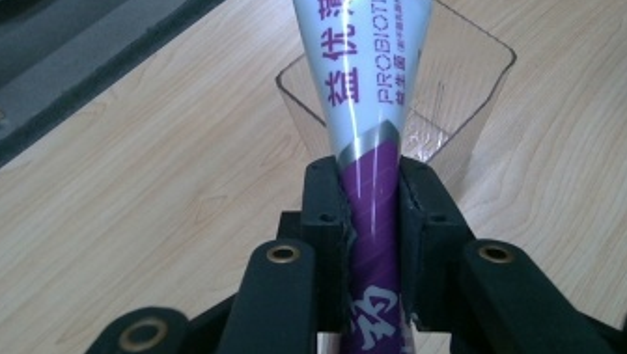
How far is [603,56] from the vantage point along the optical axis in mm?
335

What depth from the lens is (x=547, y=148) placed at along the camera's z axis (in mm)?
304

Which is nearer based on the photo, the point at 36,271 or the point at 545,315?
the point at 545,315

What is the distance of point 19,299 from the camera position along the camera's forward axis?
0.313 m

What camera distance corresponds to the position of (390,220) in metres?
0.090

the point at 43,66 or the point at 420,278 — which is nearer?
the point at 420,278

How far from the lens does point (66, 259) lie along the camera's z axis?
0.323 meters

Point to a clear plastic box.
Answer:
(452, 95)

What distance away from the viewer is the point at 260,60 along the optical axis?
0.390 metres

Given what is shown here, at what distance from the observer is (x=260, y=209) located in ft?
1.043

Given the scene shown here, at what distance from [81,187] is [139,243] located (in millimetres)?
84

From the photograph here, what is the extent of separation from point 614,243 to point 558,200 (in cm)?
4.3

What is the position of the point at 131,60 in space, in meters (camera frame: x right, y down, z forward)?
(-0.571, -0.367, 1.270)

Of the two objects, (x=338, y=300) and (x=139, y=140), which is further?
(x=139, y=140)

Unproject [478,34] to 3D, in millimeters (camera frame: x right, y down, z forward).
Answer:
(98, -84, 233)

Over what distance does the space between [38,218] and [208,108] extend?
0.169 metres

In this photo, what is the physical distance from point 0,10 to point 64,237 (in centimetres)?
163.2

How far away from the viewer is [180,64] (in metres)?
0.404
